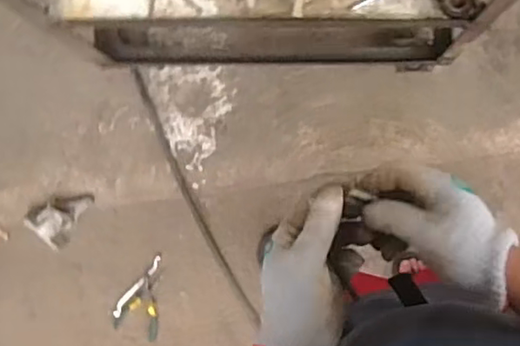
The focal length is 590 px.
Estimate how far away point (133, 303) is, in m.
1.471
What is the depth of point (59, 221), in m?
1.385
